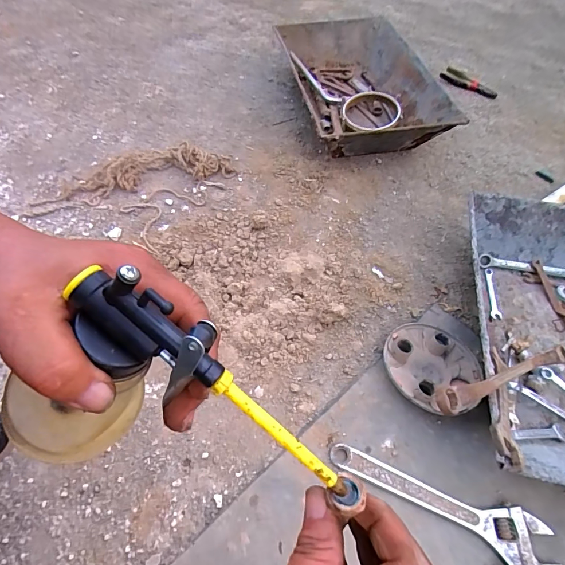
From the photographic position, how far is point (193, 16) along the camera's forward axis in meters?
1.24

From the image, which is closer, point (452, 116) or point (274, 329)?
point (274, 329)

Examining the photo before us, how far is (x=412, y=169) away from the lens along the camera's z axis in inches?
33.08

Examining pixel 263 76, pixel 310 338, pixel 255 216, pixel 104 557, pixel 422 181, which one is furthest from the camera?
pixel 263 76

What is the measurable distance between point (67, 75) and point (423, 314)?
1.15 meters

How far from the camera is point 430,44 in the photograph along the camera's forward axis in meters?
1.11

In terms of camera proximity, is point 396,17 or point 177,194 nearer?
point 177,194

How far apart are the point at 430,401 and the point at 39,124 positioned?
1.07 metres

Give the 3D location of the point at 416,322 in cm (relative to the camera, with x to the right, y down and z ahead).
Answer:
(22.5, 6.7, 62.2)

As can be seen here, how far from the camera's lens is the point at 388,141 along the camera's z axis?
0.80 meters

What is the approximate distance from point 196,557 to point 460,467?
0.36m

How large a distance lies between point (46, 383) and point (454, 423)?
547mm

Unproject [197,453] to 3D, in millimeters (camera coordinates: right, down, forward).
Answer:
(-121, 243, 527)

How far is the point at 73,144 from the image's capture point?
2.915ft

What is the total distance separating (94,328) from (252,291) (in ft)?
1.65

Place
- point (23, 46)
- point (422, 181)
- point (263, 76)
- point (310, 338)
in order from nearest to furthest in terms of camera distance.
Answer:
point (310, 338), point (422, 181), point (263, 76), point (23, 46)

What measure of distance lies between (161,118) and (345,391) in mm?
807

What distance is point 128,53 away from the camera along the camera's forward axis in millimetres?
1131

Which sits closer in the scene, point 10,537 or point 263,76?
point 10,537

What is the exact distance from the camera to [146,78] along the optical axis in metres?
1.06

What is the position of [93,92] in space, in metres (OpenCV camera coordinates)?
(-0.516, -0.517, 1.011)

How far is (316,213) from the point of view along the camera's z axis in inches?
30.48

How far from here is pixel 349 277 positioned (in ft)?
2.25
